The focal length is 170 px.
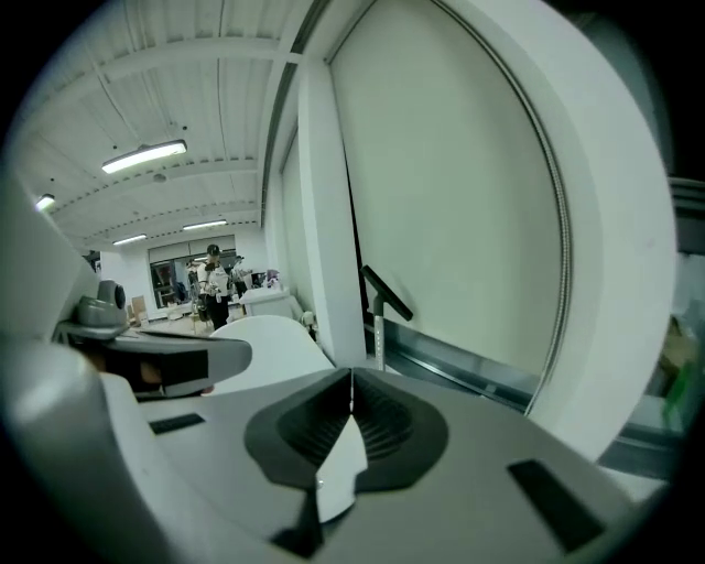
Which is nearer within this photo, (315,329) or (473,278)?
(473,278)

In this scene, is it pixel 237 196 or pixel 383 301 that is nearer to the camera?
pixel 383 301

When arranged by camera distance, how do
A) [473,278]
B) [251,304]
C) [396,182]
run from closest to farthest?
[473,278] → [396,182] → [251,304]

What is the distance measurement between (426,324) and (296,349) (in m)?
0.862

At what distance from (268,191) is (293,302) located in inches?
91.21

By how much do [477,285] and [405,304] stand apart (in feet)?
0.953

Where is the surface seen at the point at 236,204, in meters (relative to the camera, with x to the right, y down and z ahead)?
(-3.000, -2.050, 3.548)

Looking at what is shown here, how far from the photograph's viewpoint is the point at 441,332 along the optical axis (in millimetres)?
499

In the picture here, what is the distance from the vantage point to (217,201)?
3.053 metres

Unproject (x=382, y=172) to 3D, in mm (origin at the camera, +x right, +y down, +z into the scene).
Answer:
(121, -448, 592)

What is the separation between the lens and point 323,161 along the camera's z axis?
2.432 ft

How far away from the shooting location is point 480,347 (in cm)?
37.8

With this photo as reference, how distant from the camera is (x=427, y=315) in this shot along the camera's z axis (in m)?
0.541

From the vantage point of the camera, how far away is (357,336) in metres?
0.897

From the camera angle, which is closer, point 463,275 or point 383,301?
point 463,275

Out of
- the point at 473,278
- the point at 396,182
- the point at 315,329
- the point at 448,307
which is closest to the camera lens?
the point at 473,278

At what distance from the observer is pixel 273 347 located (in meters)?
1.077

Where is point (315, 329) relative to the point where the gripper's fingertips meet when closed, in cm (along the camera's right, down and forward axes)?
(-29.0, 31.7, 118.4)

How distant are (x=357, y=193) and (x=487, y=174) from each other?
0.601m

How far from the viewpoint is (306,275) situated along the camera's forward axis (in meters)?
1.560

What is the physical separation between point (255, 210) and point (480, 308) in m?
4.980

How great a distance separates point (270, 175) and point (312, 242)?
2.298 metres

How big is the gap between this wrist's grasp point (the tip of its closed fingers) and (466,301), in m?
0.442

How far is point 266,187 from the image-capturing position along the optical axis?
2879 millimetres

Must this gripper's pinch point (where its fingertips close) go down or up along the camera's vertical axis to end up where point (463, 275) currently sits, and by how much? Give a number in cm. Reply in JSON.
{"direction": "up", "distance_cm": 7.4}

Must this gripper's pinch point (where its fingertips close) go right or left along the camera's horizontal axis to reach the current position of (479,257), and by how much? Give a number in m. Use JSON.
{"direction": "right", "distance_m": 0.327}

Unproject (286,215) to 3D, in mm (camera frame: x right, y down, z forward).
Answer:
(-882, -918, 2059)
